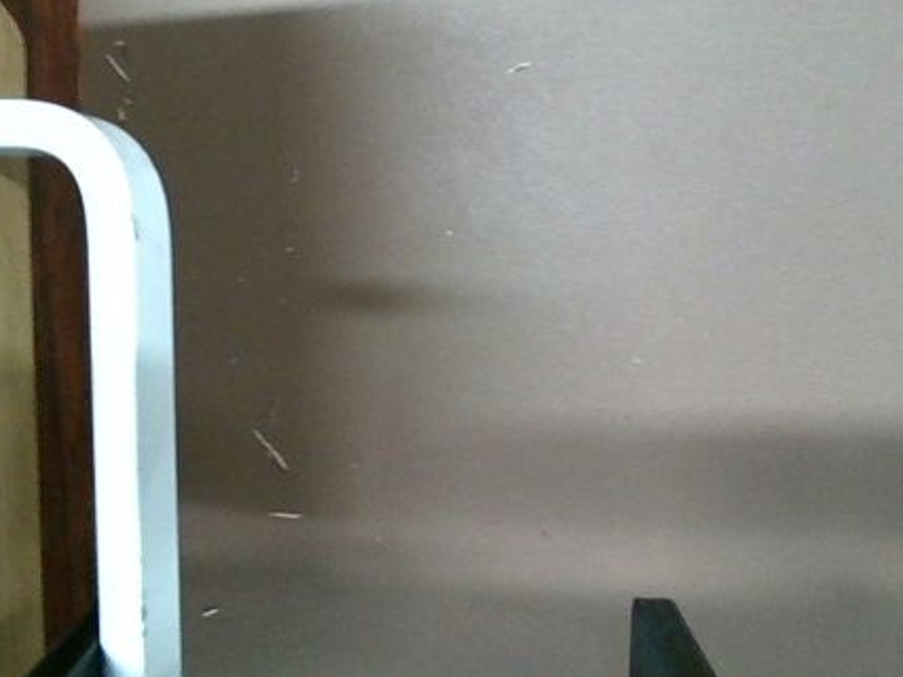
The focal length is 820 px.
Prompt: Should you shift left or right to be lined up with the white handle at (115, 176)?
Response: Left

